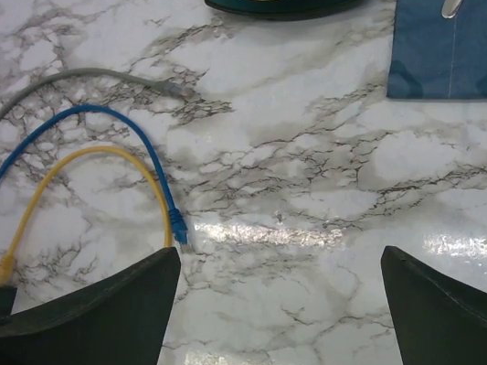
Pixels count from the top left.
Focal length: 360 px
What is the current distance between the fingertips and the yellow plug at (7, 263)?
38.9 centimetres.
